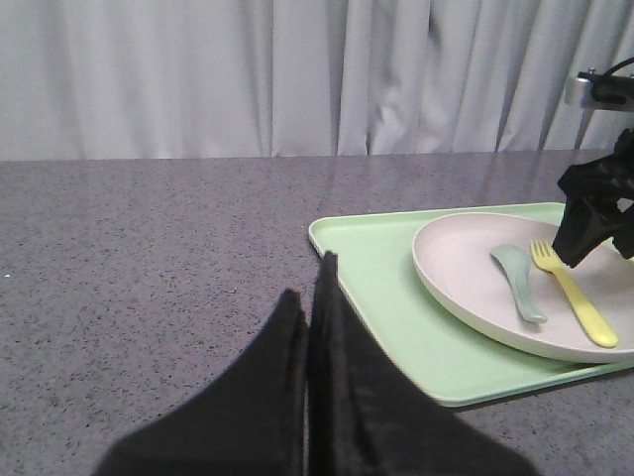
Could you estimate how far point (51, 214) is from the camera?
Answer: 52.1 centimeters
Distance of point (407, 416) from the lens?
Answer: 6.5 centimeters
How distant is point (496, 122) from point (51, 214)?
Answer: 70.4 centimeters
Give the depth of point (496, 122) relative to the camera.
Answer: 85.6 centimeters
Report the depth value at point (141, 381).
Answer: 32.6 centimeters
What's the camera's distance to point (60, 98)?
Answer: 62.4 centimeters
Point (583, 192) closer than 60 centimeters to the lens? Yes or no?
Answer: yes
